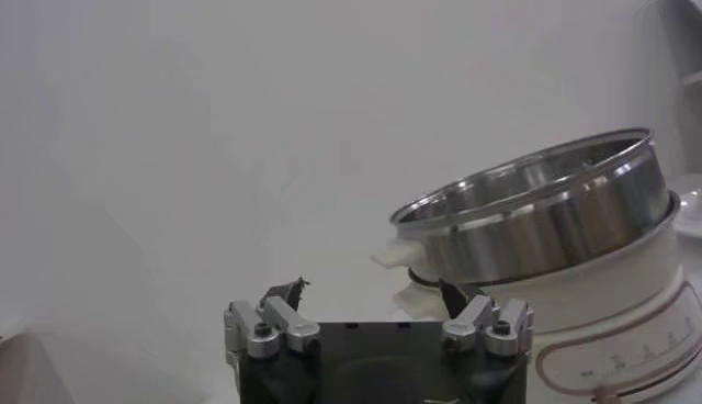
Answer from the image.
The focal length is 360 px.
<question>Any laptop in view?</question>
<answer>no</answer>
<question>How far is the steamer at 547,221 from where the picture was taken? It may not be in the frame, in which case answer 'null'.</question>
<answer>12.1 inches</answer>
